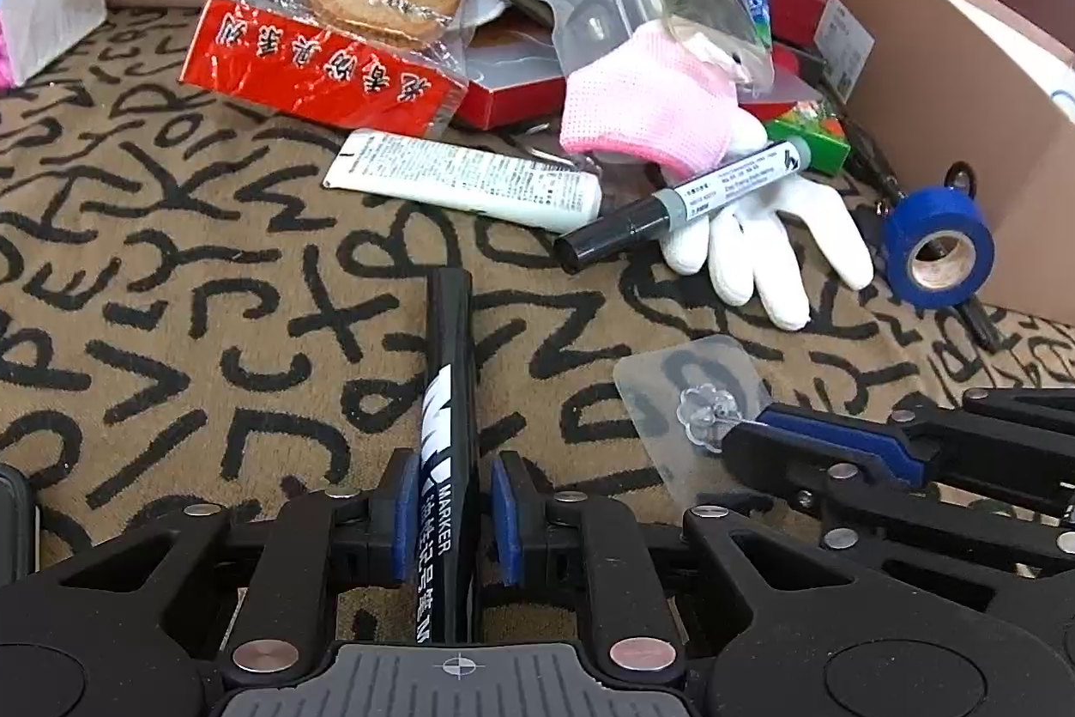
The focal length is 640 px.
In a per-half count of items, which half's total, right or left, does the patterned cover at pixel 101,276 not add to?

right

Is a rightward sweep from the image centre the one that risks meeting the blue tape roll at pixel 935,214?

yes

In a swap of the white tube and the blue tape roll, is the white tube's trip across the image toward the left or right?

right

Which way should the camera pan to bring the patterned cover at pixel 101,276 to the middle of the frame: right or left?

left

